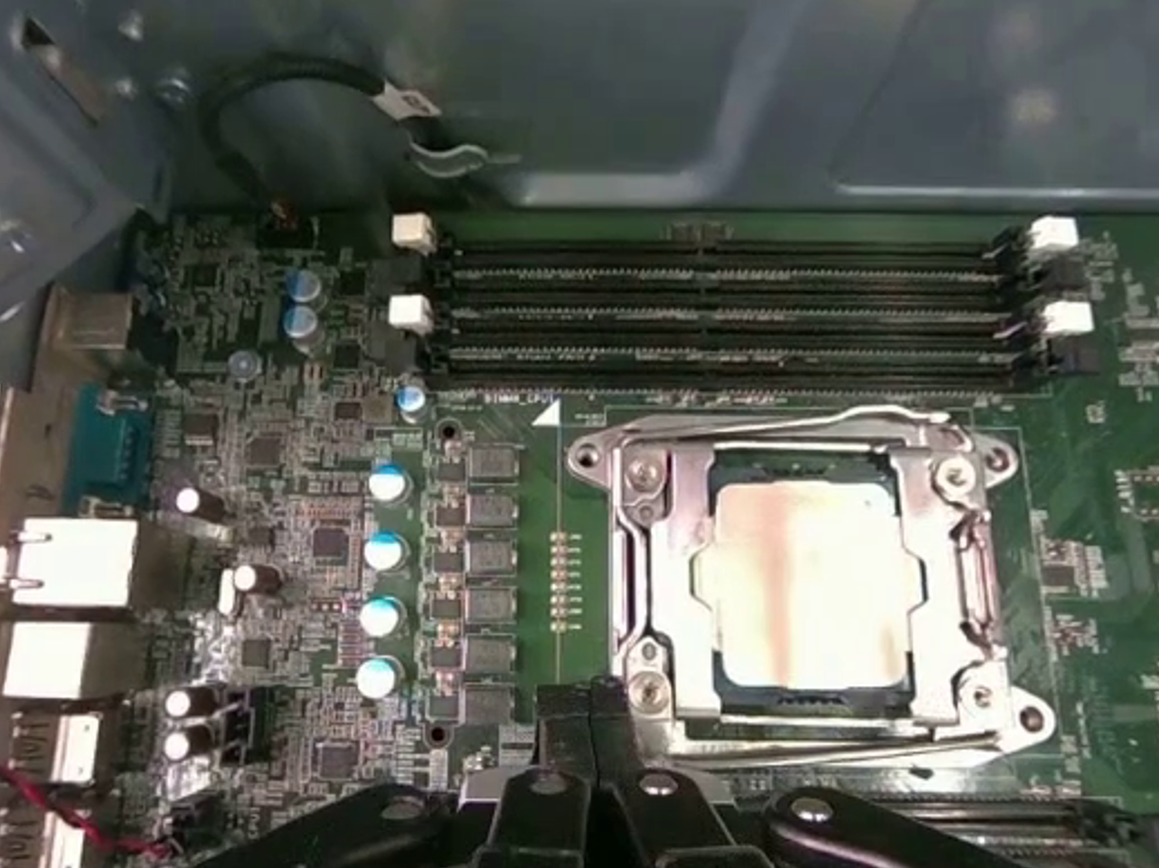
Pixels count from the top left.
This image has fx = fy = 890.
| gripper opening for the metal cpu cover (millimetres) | 83 |
